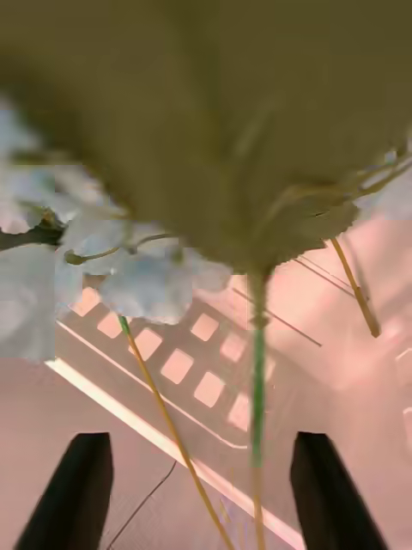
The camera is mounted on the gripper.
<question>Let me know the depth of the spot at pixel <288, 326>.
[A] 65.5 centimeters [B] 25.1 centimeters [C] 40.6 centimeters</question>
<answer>B</answer>
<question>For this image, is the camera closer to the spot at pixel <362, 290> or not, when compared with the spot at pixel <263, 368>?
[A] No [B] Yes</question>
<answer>B</answer>
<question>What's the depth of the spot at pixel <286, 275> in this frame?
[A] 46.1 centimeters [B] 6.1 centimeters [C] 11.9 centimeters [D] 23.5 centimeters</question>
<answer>D</answer>
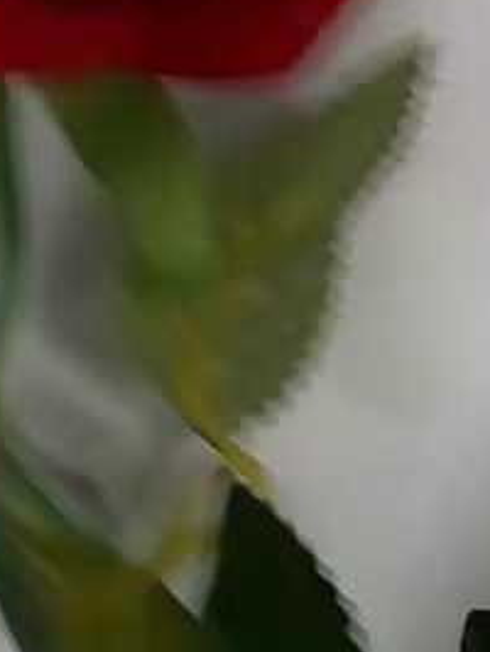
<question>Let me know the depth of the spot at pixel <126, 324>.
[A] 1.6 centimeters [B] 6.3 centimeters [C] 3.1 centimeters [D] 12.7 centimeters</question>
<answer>D</answer>
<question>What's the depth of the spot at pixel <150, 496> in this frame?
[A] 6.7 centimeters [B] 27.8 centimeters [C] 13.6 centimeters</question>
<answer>C</answer>
